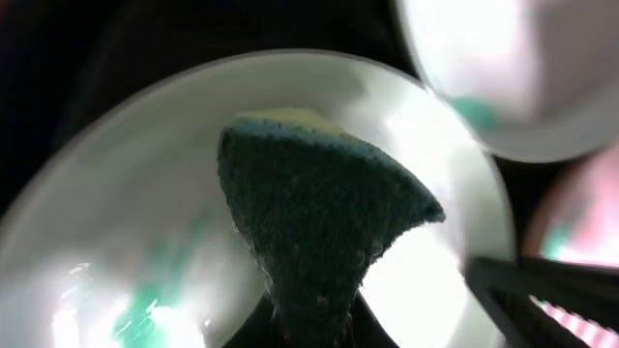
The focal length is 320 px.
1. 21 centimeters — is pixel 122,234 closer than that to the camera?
yep
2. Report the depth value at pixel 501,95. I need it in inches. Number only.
5.6
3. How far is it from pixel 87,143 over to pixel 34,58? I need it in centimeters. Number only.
2.6
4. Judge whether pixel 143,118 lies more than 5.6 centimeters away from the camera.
yep
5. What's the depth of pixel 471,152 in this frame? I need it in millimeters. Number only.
134
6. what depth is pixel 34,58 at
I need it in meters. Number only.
0.087
